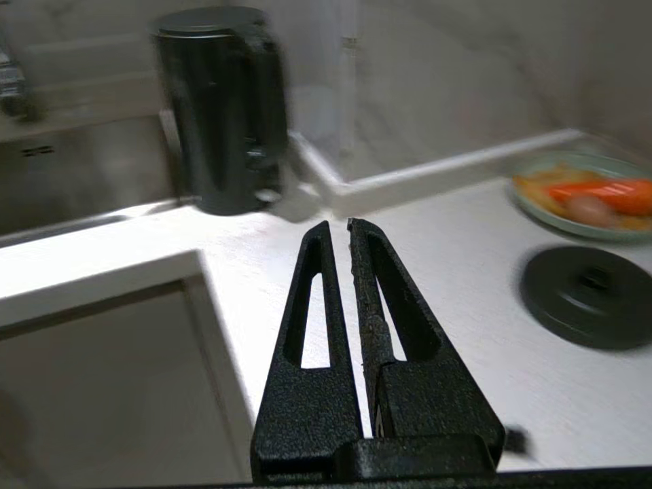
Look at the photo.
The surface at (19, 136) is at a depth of 31.8 in.
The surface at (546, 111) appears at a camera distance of 23.2 in.
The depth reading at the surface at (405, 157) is 22.0 in.
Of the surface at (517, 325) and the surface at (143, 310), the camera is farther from the surface at (143, 310).
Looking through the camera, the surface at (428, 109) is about 20.9 in away.
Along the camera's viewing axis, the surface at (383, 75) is 18.9 in out.
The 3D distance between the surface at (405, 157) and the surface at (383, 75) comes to 4.5 in.
